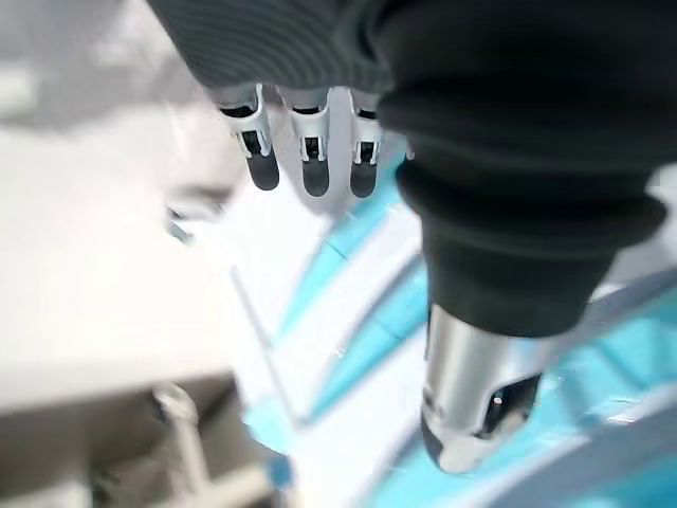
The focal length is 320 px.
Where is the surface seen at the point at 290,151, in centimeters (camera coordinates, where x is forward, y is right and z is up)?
(41.5, -5.5, 16.7)

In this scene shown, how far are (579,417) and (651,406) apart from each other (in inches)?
1.29

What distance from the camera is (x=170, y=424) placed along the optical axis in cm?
113.3

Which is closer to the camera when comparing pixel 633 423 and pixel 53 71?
pixel 633 423

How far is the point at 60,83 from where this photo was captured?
460 mm

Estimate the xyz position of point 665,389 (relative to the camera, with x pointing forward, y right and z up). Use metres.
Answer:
(0.164, 0.169, -0.055)

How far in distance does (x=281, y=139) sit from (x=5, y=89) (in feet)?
1.254

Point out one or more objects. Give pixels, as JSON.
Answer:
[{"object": "blue drawer fronts", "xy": [379, 337]}]

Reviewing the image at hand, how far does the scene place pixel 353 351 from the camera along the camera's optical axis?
0.297m

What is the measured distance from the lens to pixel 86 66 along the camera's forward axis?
461mm

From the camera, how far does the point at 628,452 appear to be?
0.169 m

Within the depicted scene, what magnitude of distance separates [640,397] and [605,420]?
0.83 inches

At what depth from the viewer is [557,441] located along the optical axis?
0.625ft

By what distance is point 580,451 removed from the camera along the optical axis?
183 millimetres

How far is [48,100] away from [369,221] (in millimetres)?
516

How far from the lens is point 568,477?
0.185 m
